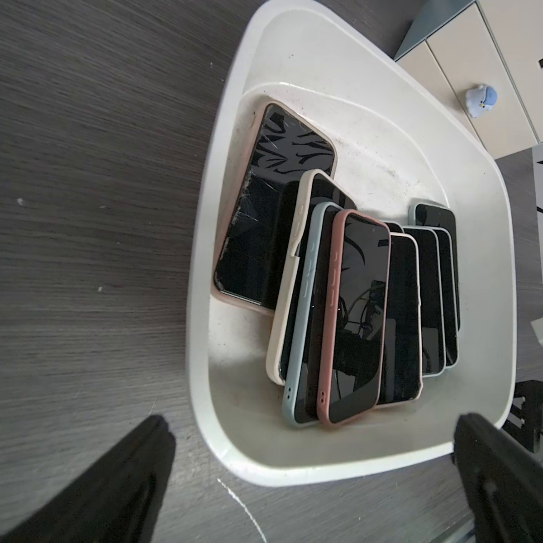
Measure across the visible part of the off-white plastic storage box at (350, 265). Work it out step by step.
Physical size ≈ 27.9 cm
Edge pixels: (350, 27), (350, 477)
Apparent size = 477 - 27 = 450 px
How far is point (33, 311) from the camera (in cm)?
16.2
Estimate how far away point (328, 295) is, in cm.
21.7
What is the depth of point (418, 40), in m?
0.351
